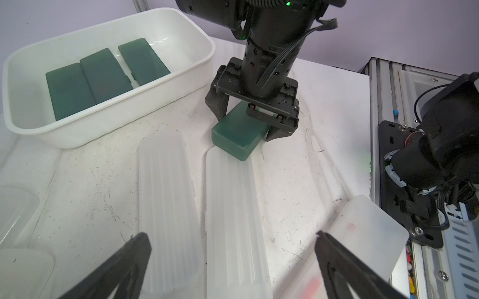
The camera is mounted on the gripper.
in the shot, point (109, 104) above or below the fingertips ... Above
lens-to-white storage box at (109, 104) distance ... 263 mm
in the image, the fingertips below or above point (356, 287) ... Above
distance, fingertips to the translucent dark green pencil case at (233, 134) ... 182 mm
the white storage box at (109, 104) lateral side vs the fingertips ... Left
